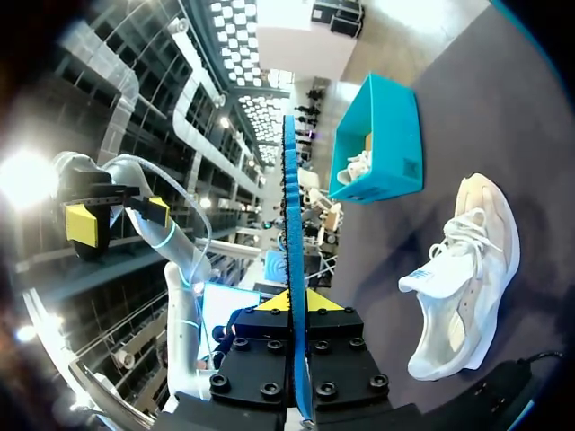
depth to the point at (x=334, y=259) (m): 3.14
farther from lens, the point at (x=251, y=155) or the point at (x=404, y=268): point at (x=251, y=155)
camera range to the point at (x=218, y=172) (m): 6.82
distance from the point at (x=451, y=132) to the point at (x=218, y=172) (m): 7.64
